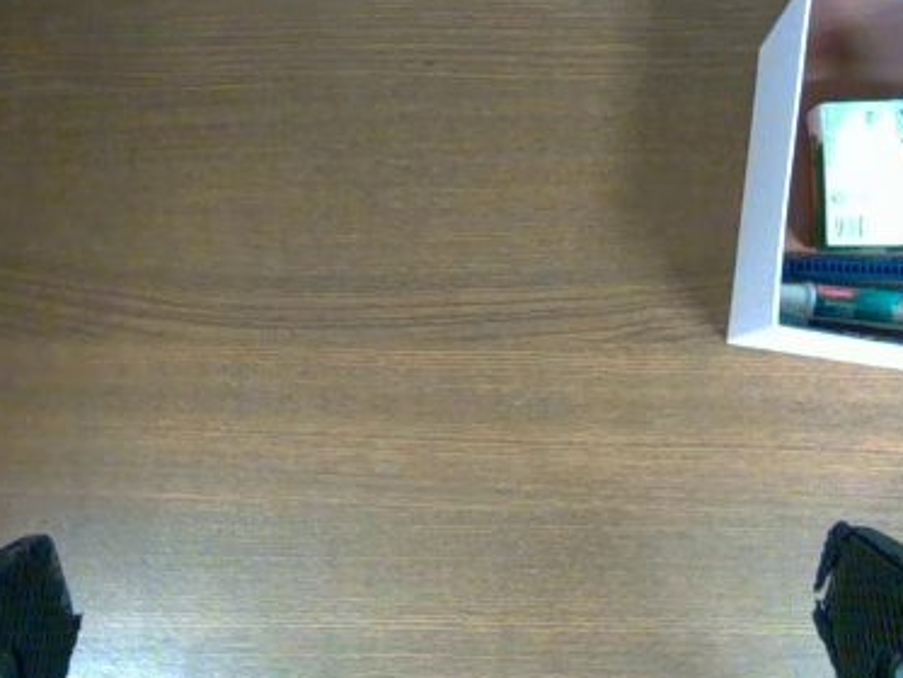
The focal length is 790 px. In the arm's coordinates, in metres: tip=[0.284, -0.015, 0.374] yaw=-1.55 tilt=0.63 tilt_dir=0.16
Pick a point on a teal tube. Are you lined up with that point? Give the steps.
Teal tube: at (899, 313)
Going straight down, the gripper lands at: (520, 461)
Offset right in the image ~ 0.216 m
Offset up in the image ~ 0.086 m
Image right, in the arm's axes = (cos(yaw), sin(yaw)) = (cos(-1.55), sin(-1.55)) = (0.021, -1.000)
Image up, in the arm's axes = (-sin(yaw), cos(yaw)) = (1.000, 0.021)
Move = offset right * image right + offset up * image up = 0.216 * (0.021, -1.000) + 0.086 * (1.000, 0.021) = (0.091, -0.214) m
Target = tip + move = (0.284, -0.015) + (0.091, -0.214) = (0.375, -0.229) m
Length of the move = sqrt(0.091**2 + (-0.214)**2) = 0.233 m
Lined up (within 0.02 m)? 0.233 >= 0.02, so no
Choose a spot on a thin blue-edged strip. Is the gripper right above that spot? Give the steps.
Thin blue-edged strip: at (865, 272)
Going straight down, the gripper lands at: (520, 461)
Offset right in the image ~ 0.204 m
Offset up in the image ~ 0.113 m
Image right, in the arm's axes = (cos(yaw), sin(yaw)) = (cos(-1.55), sin(-1.55)) = (0.021, -1.000)
Image up, in the arm's axes = (-sin(yaw), cos(yaw)) = (1.000, 0.021)
Move = offset right * image right + offset up * image up = 0.204 * (0.021, -1.000) + 0.113 * (1.000, 0.021) = (0.117, -0.202) m
Target = tip + move = (0.284, -0.015) + (0.117, -0.202) = (0.401, -0.217) m
Length of the move = sqrt(0.117**2 + (-0.202)**2) = 0.233 m
Lined up (within 0.02 m)? 0.233 >= 0.02, so no
